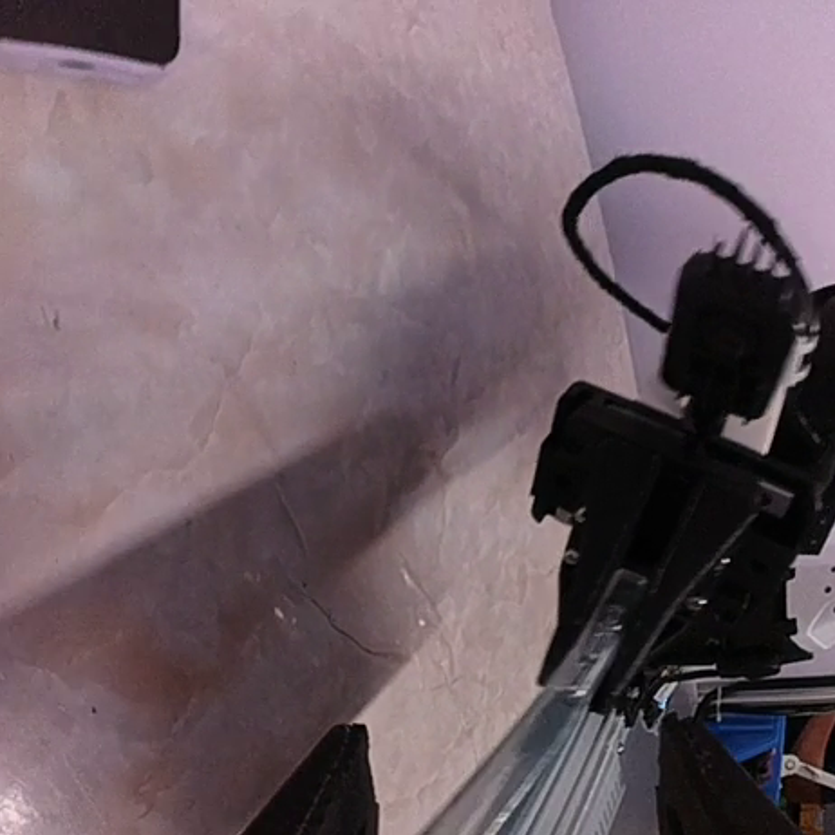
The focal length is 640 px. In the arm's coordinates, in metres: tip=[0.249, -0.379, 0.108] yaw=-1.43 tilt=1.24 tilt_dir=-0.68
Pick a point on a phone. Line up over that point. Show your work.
Phone: at (114, 40)
Spot straight below the gripper: (145, 681)
Offset right in the picture ≈ -0.052 m
Offset up in the picture ≈ 0.162 m
Picture right, in the arm's axes = (cos(yaw), sin(yaw)) = (cos(-1.43), sin(-1.43)) = (0.140, -0.990)
Picture up, in the arm's axes = (-sin(yaw), cos(yaw)) = (0.990, 0.140)
Move = offset right × picture right + offset up × picture up = -0.052 × (0.140, -0.990) + 0.162 × (0.990, 0.140) = (0.153, 0.074) m
New position = tip + move = (0.249, -0.379) + (0.153, 0.074) = (0.402, -0.305) m
Length of the move = √(0.153² + 0.074²) = 0.170 m
Lined up already (within 0.02 m)? 0.170 ≥ 0.02, so no
